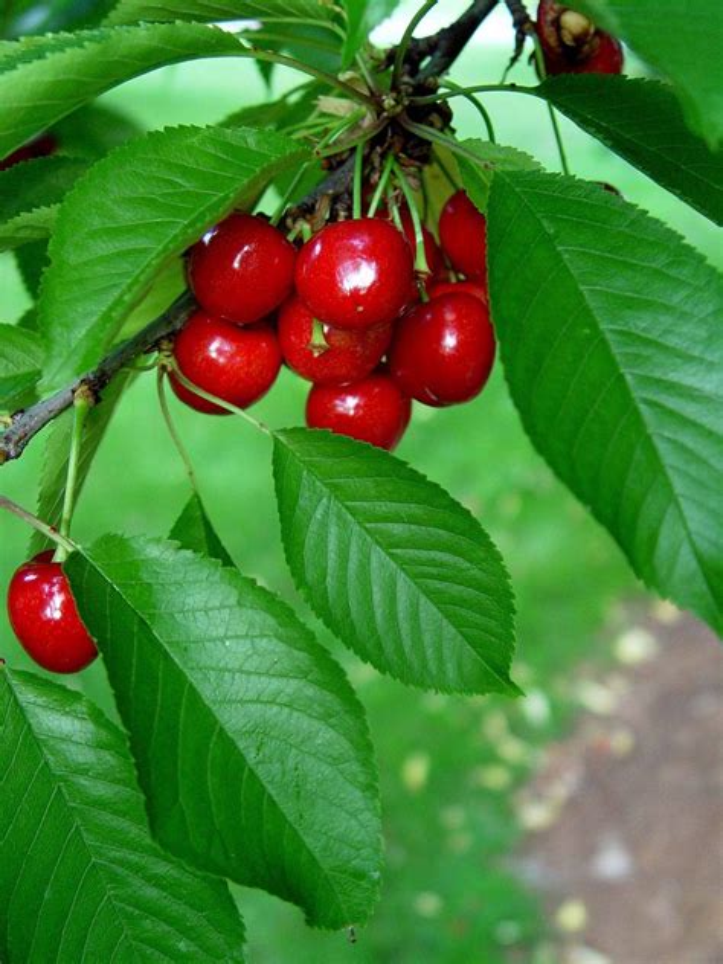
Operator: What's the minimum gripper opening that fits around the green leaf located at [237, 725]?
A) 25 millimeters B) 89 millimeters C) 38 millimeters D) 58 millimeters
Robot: C)
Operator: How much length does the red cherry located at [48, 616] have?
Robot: 22 millimeters
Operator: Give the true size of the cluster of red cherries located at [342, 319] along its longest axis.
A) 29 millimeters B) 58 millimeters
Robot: B)
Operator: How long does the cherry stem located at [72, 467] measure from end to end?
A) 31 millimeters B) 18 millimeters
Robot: A)
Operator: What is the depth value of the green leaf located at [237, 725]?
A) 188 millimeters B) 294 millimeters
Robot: B)
